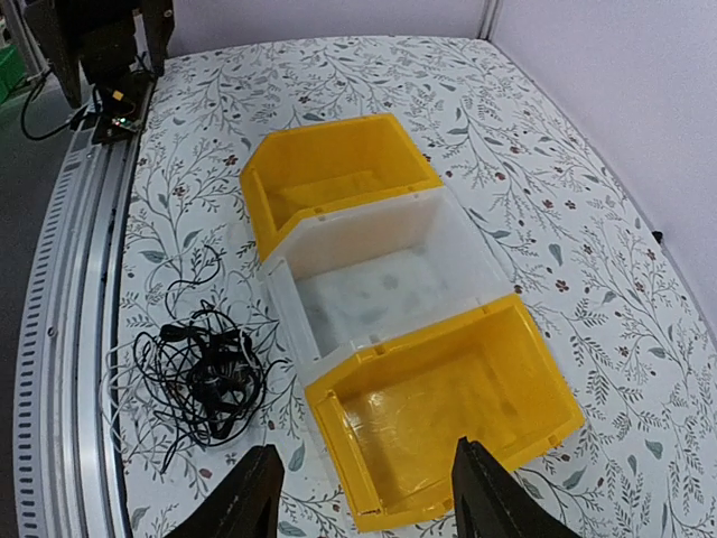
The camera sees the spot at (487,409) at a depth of 0.311 m.
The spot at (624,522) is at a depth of 0.250 m.
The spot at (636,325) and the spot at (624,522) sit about 0.228 m from each other.
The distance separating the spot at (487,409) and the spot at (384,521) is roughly 0.143 m.
